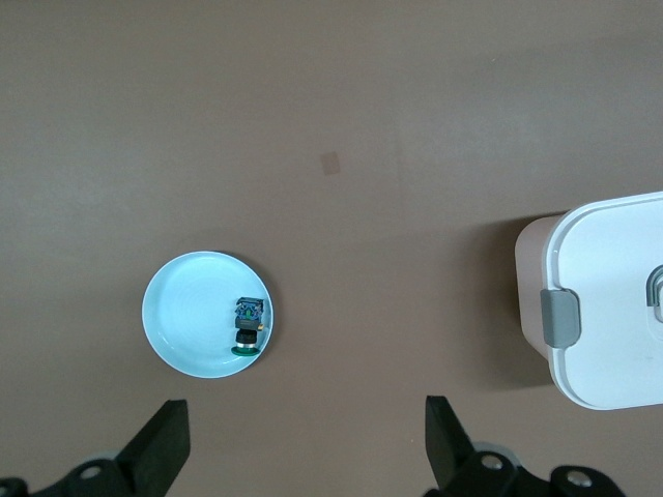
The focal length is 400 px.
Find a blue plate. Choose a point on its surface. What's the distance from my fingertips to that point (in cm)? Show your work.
Where the fingertips would meet: at (309, 404), depth: about 16.4 cm
Blue plate: at (186, 312), depth: about 58.0 cm
Forward = object depth - fingertip depth = 58.0 - 16.4 = 41.6 cm
Right of the fingertips: about -20.4 cm
Down from the fingertips: about 2.4 cm
Total distance = sqrt(forward^2 + right^2 + down^2) = sqrt(41.6^2 + (-20.4)^2 + 2.4^2) = 46.4 cm
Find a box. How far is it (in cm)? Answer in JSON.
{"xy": [612, 299], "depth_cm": 42.1}
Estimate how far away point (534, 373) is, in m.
0.594
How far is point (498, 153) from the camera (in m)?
0.555
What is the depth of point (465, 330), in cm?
58.6
